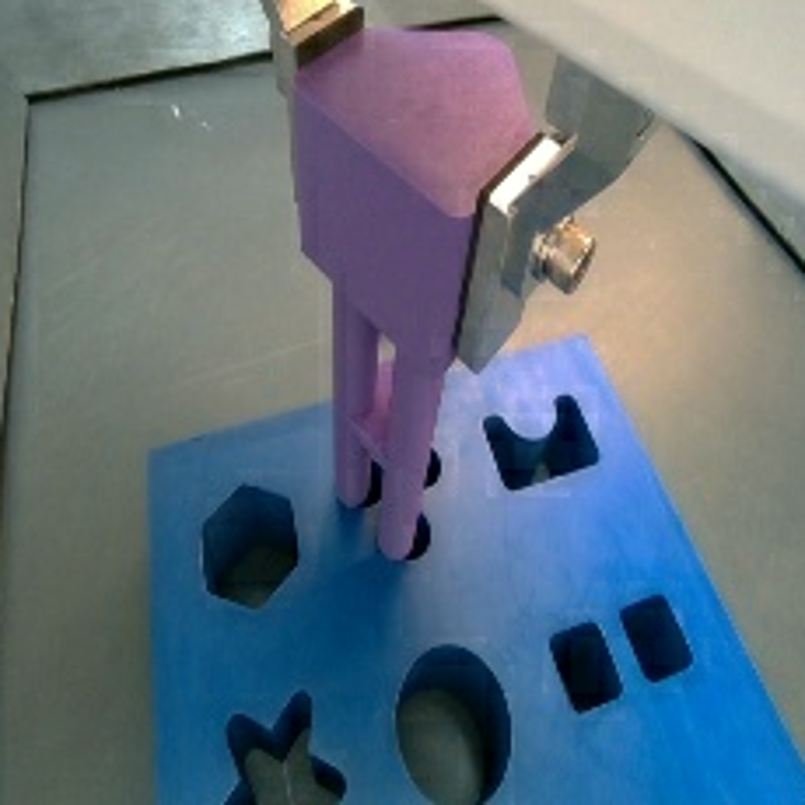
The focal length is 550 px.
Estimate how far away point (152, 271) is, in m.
0.371
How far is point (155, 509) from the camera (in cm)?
23.8
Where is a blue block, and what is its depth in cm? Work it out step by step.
Position in the image: (558, 593)
Edges: (152, 572), (705, 572)
Size in pixels = 705 − 152 = 553 px
Real size ≈ 23.2 cm
Distance = focal length × real size ÷ size in pixels = 550 × 23.2 ÷ 553 = 23.1 cm
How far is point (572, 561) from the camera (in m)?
0.232
